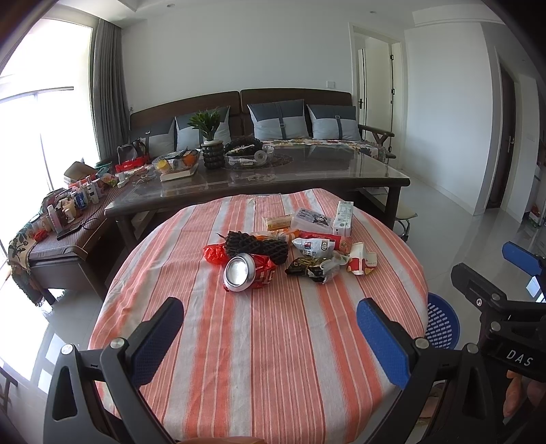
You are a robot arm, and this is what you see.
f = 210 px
So how far away from us is the spot at (187, 350) in this picture (millimeters)? No need to be exact. Write numbers in words.
Two hundred forty-nine millimetres.
So how far away from us is the spot at (321, 207) in this picture (millimeters)? No need to be exact. Write numbers in words.
Five hundred seventy-five millimetres.
So how far away from us is the spot at (258, 383) in this picture (millimeters)? No need to be exact. Write numbers in words.
Two hundred twelve millimetres.
So how far away from us is the spot at (291, 231) in this picture (millimeters)? No need to be exact. Write numbers in words.
Four hundred thirty millimetres.
So how far away from us is the spot at (408, 199) in this picture (millimeters)? No need to be exact. Write numbers in words.
One thousand six hundred eighty-six millimetres.
So how far away from us is the spot at (241, 354) in this picture (millimeters)? No need to be exact. Write numbers in words.
Two hundred forty-eight millimetres.
